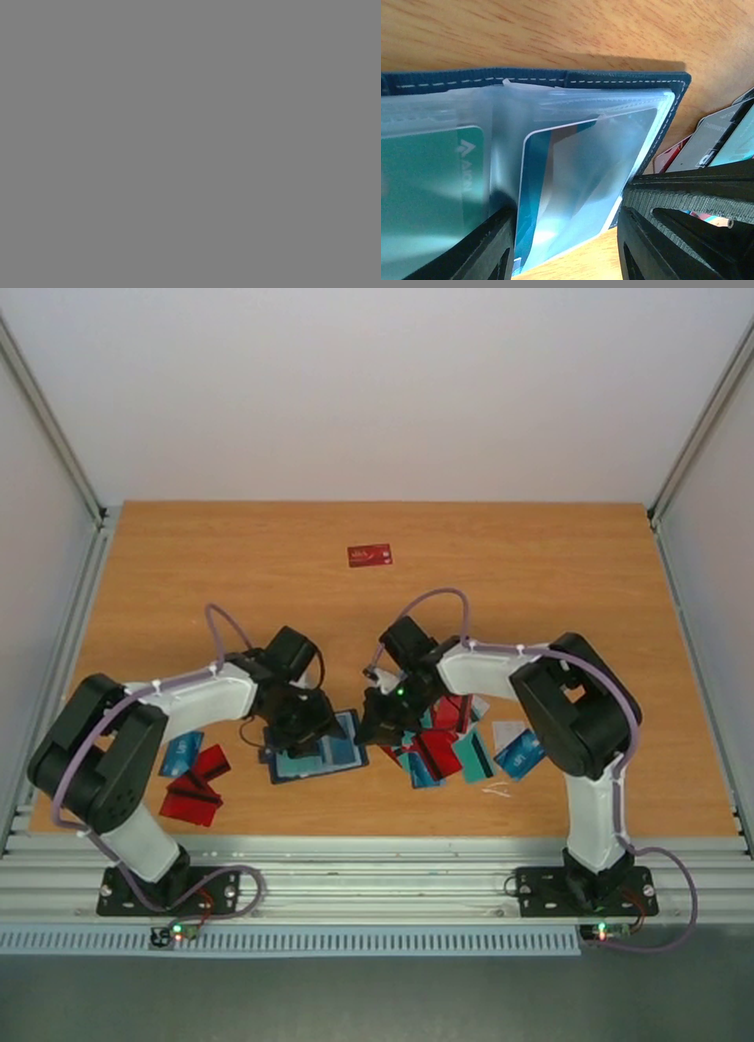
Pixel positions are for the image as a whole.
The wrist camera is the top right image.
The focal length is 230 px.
how far left-right is the teal card at (434, 176) relative to the hand
Answer: left by 0.04 m
How far are the pincers' tips from the blue card at (531, 199)?
Answer: ~0.02 m
How much distance separates the camera from the teal card at (434, 176)?
Answer: ~0.07 m
